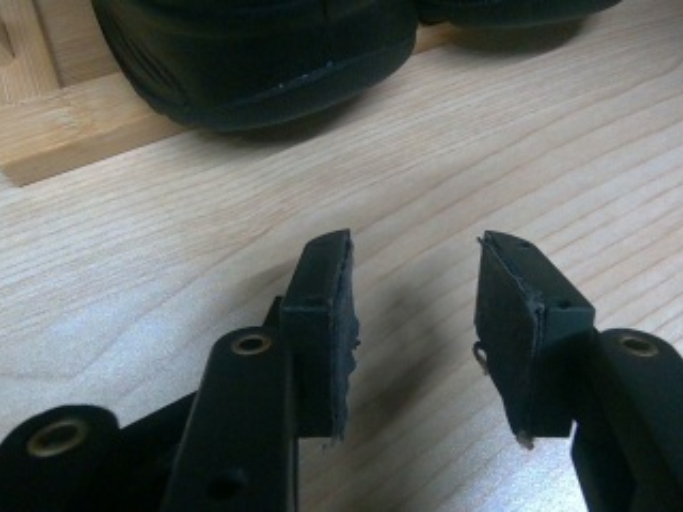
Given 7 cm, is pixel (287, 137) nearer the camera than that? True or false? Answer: False
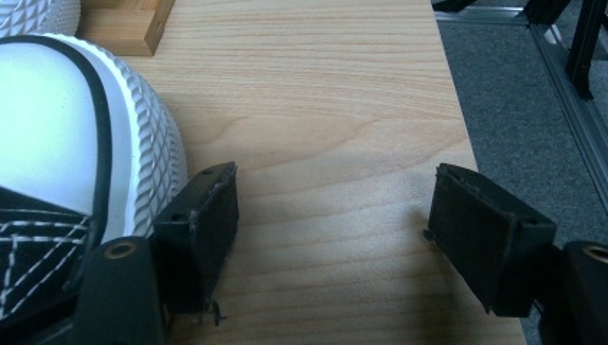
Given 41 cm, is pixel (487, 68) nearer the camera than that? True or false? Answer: False
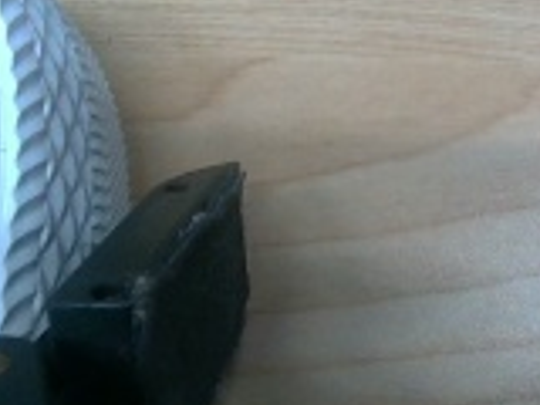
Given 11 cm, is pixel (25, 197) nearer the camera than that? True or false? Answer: True
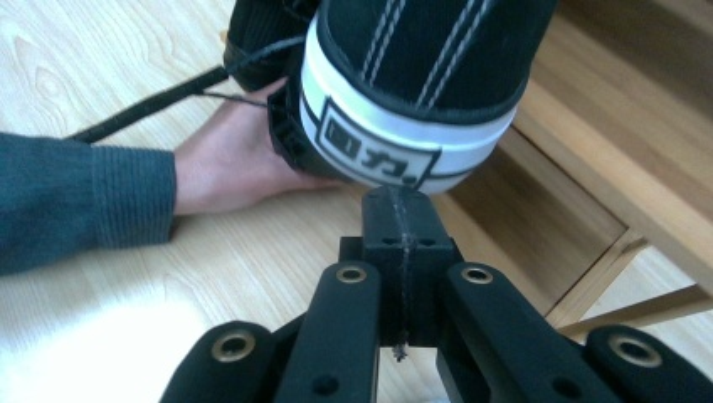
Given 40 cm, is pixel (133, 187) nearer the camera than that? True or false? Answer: True
